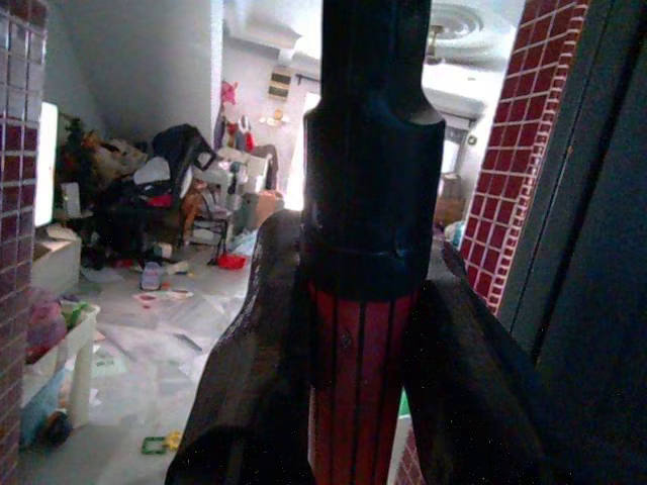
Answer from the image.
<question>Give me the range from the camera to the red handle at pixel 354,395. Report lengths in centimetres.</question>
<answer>8.0</answer>
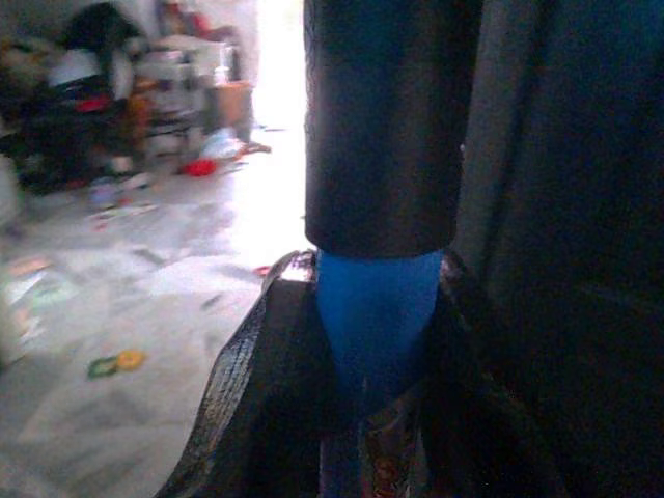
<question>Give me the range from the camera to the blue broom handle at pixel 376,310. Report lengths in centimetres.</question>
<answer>6.4</answer>
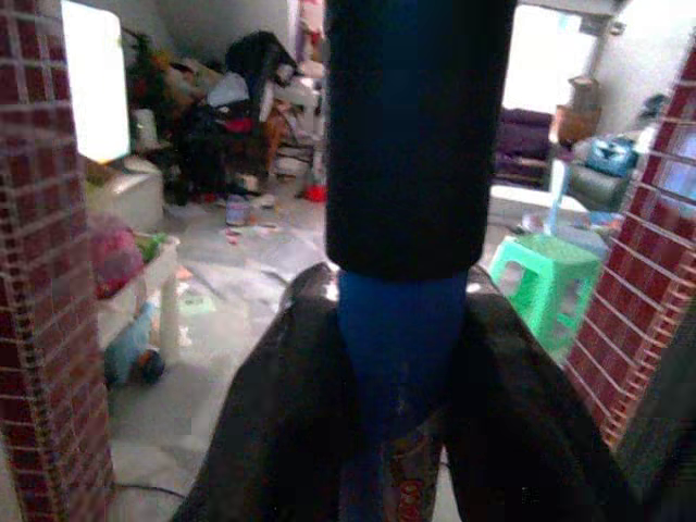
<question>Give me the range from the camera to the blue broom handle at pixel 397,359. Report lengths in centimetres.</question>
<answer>6.7</answer>
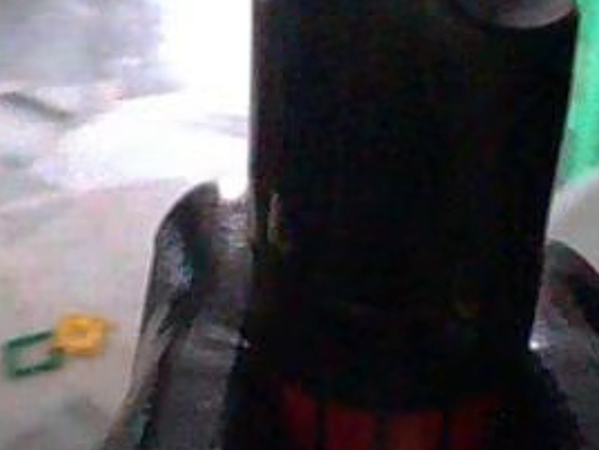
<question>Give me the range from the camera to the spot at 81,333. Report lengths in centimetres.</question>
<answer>119.2</answer>
